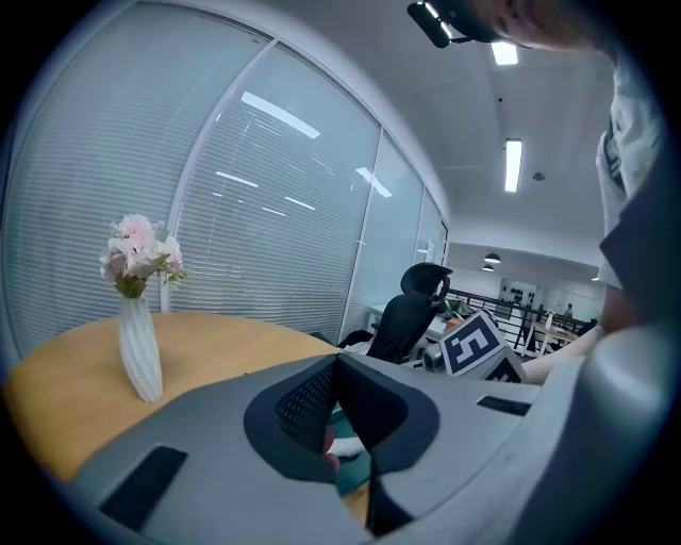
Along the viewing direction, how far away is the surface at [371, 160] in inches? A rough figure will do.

46 inches

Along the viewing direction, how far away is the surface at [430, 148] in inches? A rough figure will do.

83 inches

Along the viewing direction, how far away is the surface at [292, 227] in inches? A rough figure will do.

33 inches

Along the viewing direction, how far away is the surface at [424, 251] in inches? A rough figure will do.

92 inches

